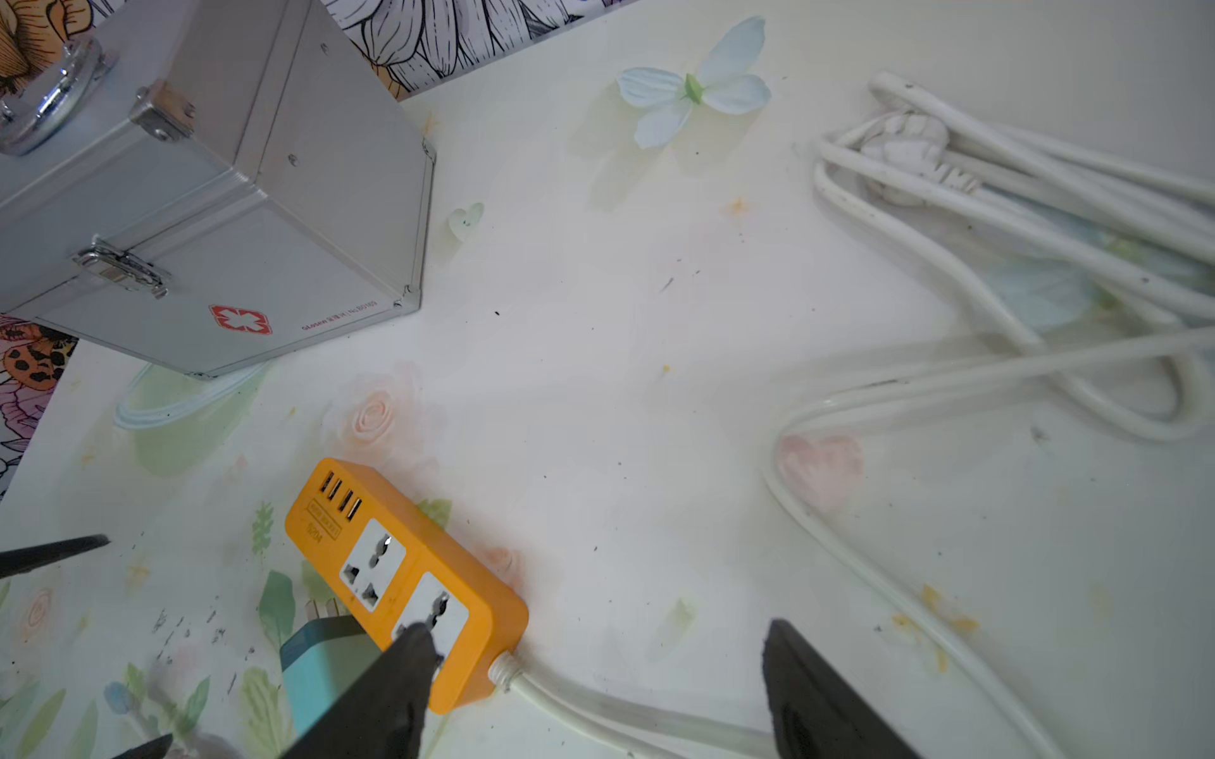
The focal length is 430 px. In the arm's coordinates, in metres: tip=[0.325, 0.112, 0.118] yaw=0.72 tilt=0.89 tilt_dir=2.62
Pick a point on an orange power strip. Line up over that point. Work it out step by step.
Orange power strip: pixel (398, 570)
Spot straight below the gripper: (691, 604)
Offset right in the picture ≈ -0.144 m
Offset up in the picture ≈ 0.012 m
Picture right, in the arm's axes = (cos(yaw), sin(yaw)) = (cos(0.72), sin(0.72)) = (0.752, 0.659)
Picture up, in the arm's axes = (-sin(yaw), cos(yaw)) = (-0.659, 0.752)
Move = offset right * picture right + offset up * picture up = -0.144 * (0.752, 0.659) + 0.012 * (-0.659, 0.752) = (-0.116, -0.086) m
New position = tip + move = (0.325, 0.112) + (-0.116, -0.086) = (0.209, 0.026) m
Distance to move = sqrt((-0.116)^2 + (-0.086)^2) = 0.144 m
Lined up already (within 0.02 m)? 0.144 >= 0.02, so no
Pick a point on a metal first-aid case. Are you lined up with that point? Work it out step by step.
Metal first-aid case: pixel (217, 167)
Spot straight below the gripper: (691, 604)
Offset right in the picture ≈ -0.201 m
Offset up in the picture ≈ 0.188 m
Picture right, in the arm's axes = (cos(yaw), sin(yaw)) = (cos(0.72), sin(0.72)) = (0.752, 0.659)
Picture up, in the arm's axes = (-sin(yaw), cos(yaw)) = (-0.659, 0.752)
Move = offset right * picture right + offset up * picture up = -0.201 * (0.752, 0.659) + 0.188 * (-0.659, 0.752) = (-0.275, 0.009) m
New position = tip + move = (0.325, 0.112) + (-0.275, 0.009) = (0.050, 0.121) m
Distance to move = sqrt((-0.275)^2 + 0.009^2) = 0.275 m
Lined up (within 0.02 m)? 0.275 >= 0.02, so no
